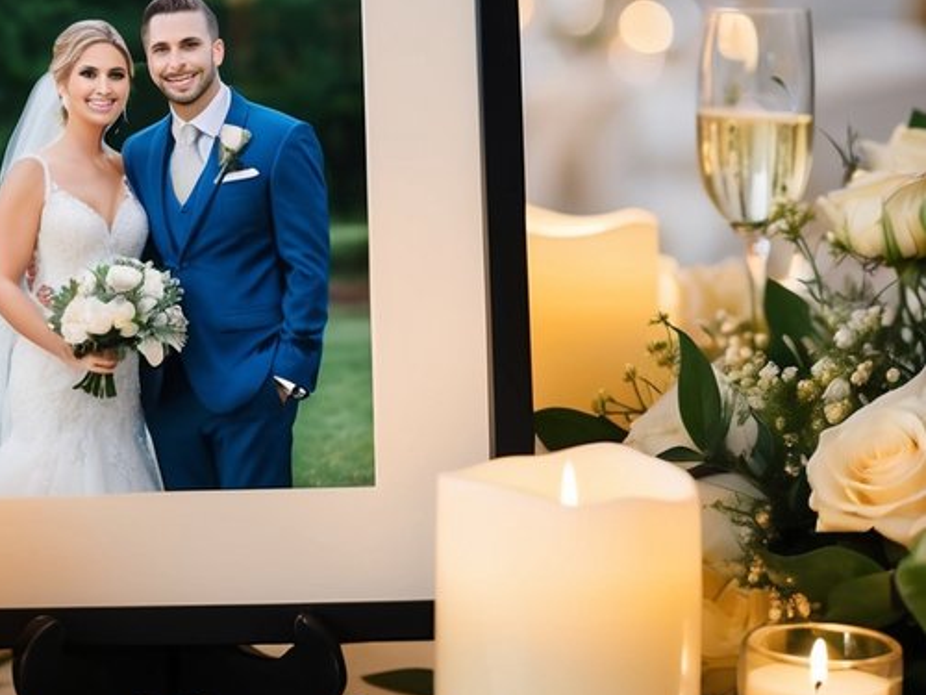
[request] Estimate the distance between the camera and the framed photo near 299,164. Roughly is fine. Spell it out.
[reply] One hundred five centimetres
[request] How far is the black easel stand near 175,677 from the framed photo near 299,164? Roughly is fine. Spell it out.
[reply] Eighteen centimetres
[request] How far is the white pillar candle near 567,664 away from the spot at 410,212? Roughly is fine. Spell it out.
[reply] Eighteen centimetres
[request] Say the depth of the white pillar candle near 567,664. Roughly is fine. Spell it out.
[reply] Ninety-two centimetres
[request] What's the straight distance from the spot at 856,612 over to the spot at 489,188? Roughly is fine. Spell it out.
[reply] Eighteen centimetres
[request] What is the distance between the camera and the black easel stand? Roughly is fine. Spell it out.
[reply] One hundred four centimetres
